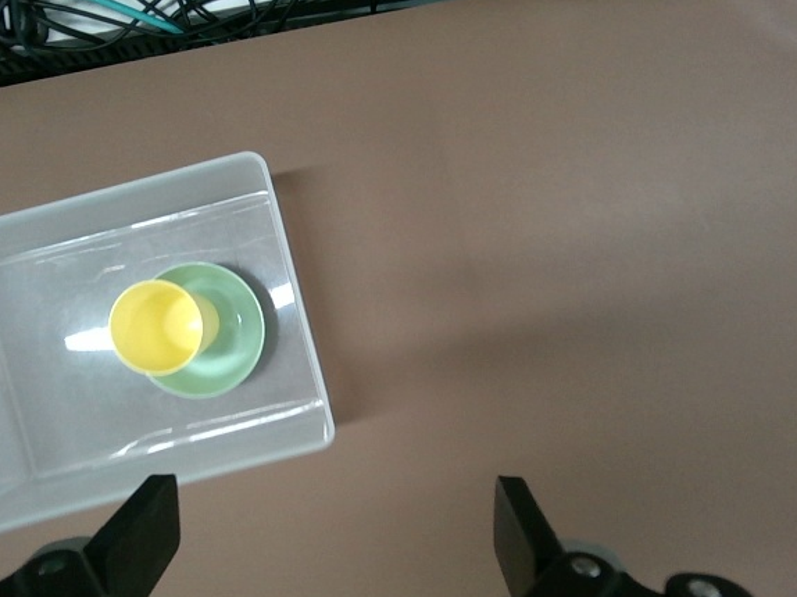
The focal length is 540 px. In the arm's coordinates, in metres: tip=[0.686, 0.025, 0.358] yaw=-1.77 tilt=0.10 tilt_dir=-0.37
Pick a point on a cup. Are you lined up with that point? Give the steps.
Cup: pixel (161, 324)
Where the gripper would land: (355, 375)
Offset right in the picture ≈ -0.172 m
Offset up in the picture ≈ 0.054 m
Picture right, in the arm's axes = (cos(yaw), sin(yaw)) = (cos(-1.77), sin(-1.77)) = (-0.198, -0.980)
Picture up, in the arm's axes = (-sin(yaw), cos(yaw)) = (0.980, -0.198)
Move = offset right * picture right + offset up * picture up = -0.172 * (-0.198, -0.980) + 0.054 * (0.980, -0.198) = (0.087, 0.158) m
New position = tip + move = (0.686, 0.025) + (0.087, 0.158) = (0.773, 0.183) m
Distance to move = sqrt(0.087^2 + 0.158^2) = 0.180 m
Lined up (within 0.02 m)? 0.180 >= 0.02, so no
